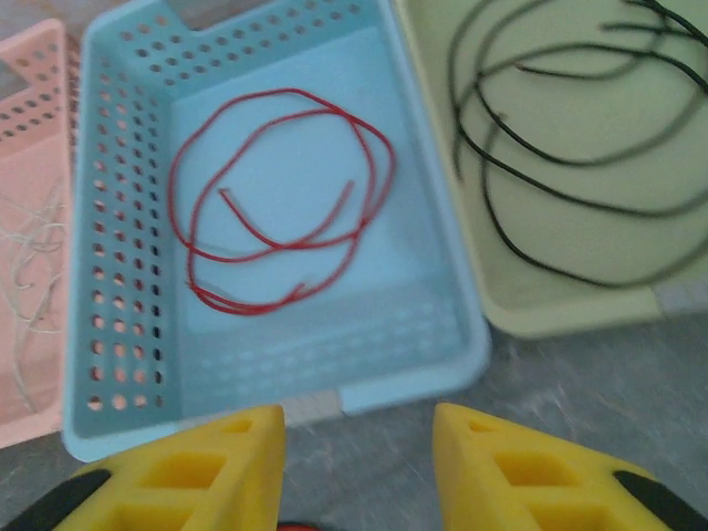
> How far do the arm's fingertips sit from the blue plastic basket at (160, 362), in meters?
0.230
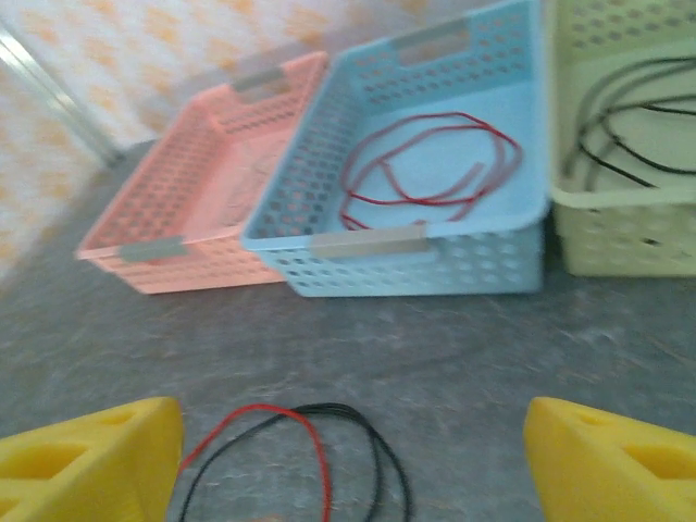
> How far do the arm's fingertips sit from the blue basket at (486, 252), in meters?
0.185
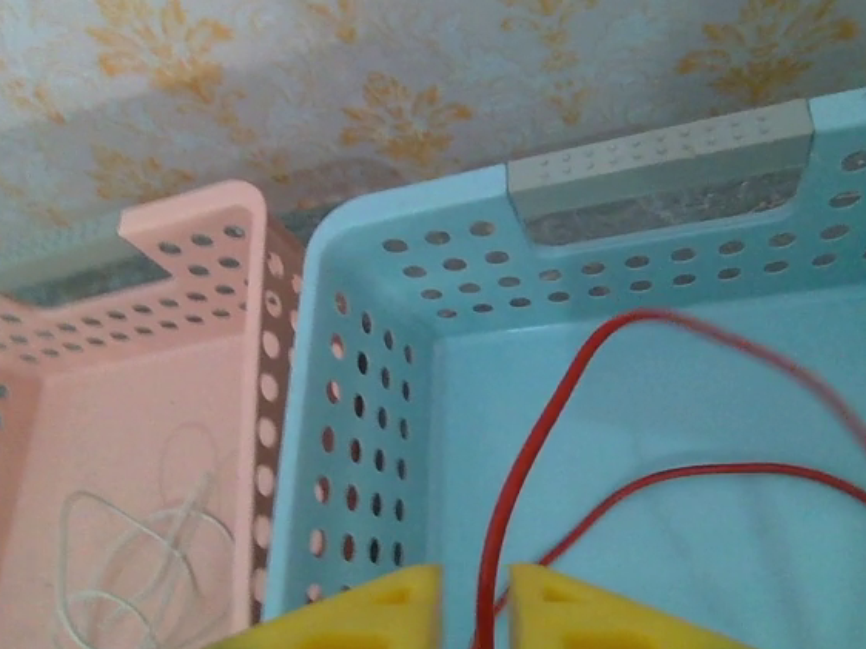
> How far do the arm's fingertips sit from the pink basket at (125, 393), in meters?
0.268
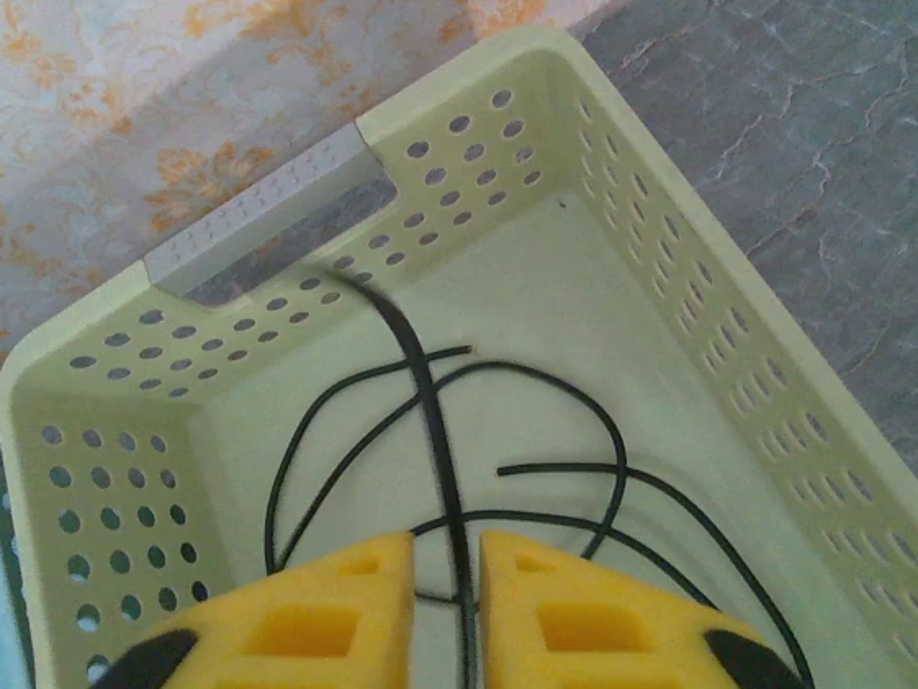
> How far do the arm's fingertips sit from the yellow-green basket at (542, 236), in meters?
0.172
